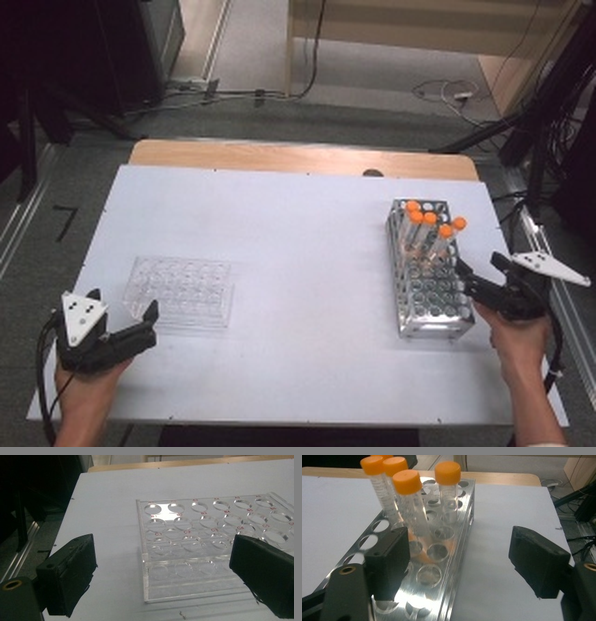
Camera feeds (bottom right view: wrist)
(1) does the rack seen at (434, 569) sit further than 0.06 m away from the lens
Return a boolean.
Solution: True
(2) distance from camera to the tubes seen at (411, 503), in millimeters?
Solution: About 122 mm.
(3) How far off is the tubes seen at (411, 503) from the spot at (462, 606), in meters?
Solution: About 0.126 m.
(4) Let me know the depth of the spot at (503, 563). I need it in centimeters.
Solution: About 20.6 cm.
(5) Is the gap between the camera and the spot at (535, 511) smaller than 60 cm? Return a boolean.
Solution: True
